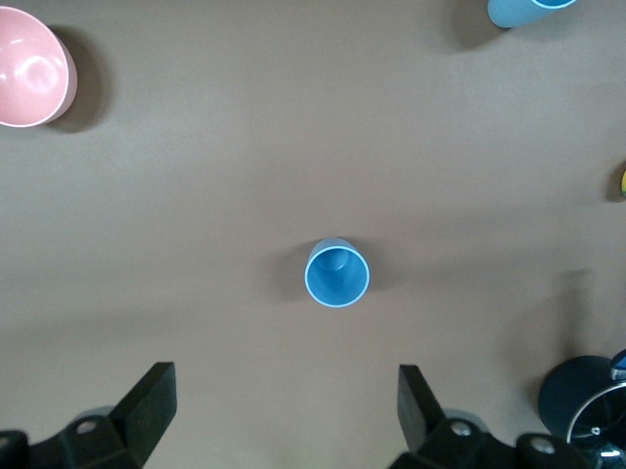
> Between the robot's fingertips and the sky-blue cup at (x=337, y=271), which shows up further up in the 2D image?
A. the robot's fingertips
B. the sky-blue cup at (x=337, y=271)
B
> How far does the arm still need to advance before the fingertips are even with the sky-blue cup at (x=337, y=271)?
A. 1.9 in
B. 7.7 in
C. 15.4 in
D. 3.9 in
C
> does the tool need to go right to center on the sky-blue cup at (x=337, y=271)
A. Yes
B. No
A
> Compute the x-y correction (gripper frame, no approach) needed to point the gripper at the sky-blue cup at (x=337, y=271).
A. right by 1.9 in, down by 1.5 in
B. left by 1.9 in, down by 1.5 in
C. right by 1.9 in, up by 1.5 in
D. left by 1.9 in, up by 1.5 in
A
